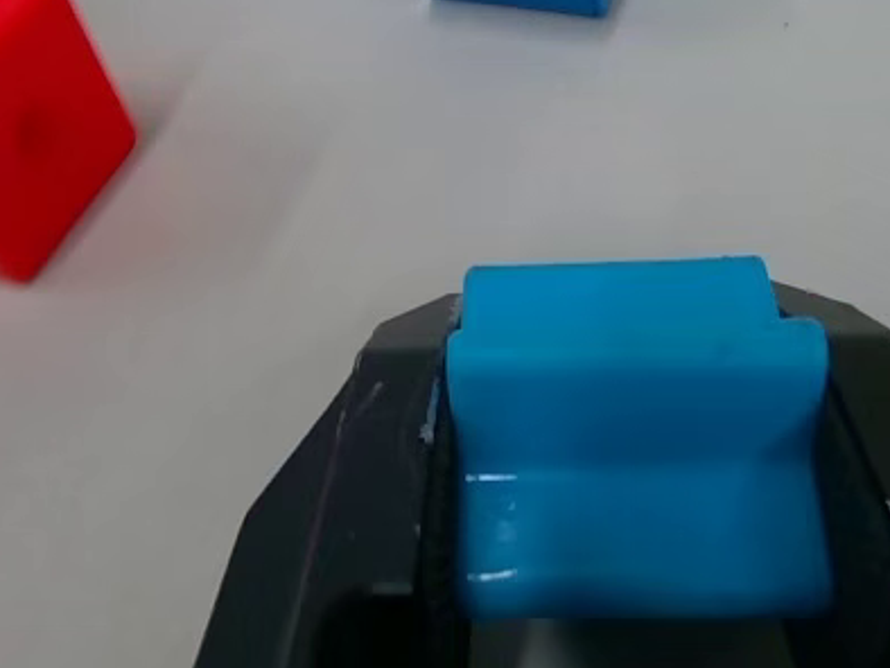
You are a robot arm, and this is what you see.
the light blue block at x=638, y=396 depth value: 6.9 cm
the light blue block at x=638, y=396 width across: 2.8 cm
